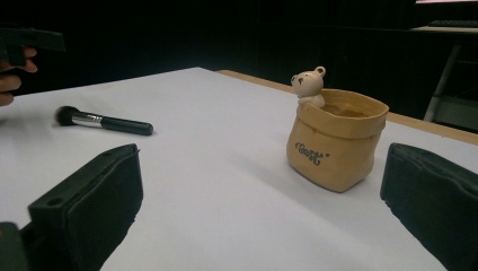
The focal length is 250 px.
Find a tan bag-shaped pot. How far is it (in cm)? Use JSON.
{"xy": [336, 132], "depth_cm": 20.4}
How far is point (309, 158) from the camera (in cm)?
23.3
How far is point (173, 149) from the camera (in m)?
0.303
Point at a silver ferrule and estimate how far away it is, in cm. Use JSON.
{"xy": [83, 119], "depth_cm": 35.5}
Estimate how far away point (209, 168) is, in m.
0.267
